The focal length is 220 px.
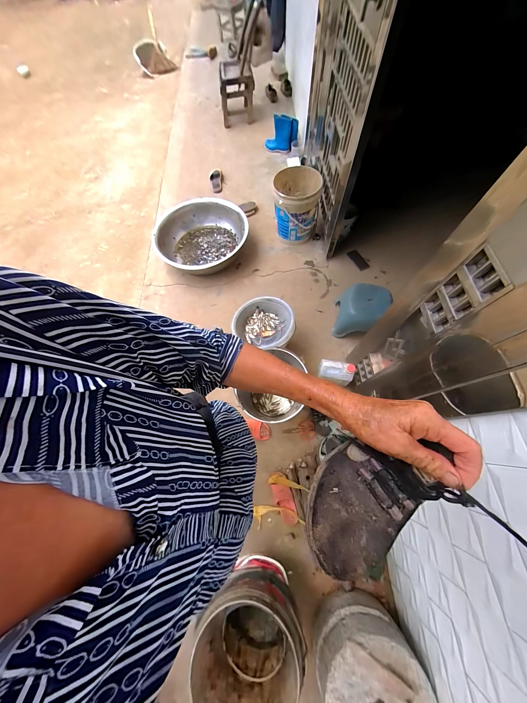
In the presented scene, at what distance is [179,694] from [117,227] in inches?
100.73

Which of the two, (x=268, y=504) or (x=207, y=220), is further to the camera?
(x=207, y=220)

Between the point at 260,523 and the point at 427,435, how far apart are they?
3.521 ft

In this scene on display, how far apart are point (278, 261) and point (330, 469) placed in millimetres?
1491

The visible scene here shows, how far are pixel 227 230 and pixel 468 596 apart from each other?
6.426ft

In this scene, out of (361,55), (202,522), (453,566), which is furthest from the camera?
(361,55)

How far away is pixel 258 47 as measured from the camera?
1.530m

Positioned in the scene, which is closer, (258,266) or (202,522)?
(202,522)

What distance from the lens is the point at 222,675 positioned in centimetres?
69.4

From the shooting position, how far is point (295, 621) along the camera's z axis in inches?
27.44

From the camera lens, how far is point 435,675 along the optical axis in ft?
2.155

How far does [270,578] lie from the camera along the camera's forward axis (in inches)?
30.98

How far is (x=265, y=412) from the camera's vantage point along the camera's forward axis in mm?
1161

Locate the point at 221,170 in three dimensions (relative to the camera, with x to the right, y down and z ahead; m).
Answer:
(-0.329, -1.403, 1.738)

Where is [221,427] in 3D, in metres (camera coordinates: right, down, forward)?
(-0.073, 0.132, 0.392)

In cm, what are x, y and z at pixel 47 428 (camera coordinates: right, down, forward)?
(-12.1, 4.3, 12.5)

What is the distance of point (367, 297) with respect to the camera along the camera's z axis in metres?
1.186

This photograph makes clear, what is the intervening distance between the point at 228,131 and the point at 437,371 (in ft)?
7.612

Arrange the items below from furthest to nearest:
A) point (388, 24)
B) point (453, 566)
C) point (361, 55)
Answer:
1. point (361, 55)
2. point (388, 24)
3. point (453, 566)

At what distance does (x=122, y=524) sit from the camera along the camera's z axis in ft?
0.503

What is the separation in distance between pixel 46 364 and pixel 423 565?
106.8 centimetres

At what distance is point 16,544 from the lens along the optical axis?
10.8 cm

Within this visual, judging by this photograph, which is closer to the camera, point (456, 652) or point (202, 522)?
point (202, 522)
